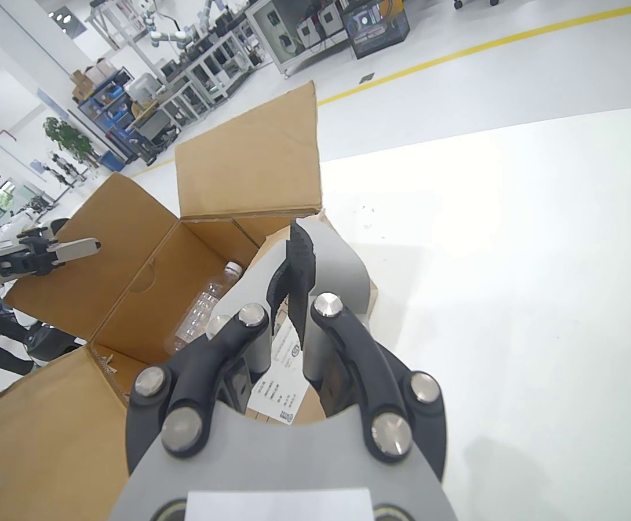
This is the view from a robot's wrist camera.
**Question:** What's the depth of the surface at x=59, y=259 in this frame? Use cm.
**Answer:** 30.4 cm

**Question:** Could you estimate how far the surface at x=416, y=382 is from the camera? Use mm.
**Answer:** 72 mm

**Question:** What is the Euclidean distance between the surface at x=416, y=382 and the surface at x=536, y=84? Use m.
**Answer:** 1.853 m

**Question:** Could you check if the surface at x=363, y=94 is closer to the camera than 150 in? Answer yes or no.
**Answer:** Yes

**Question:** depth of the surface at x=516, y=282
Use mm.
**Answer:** 299 mm

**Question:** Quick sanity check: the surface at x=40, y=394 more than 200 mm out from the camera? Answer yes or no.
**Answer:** Yes

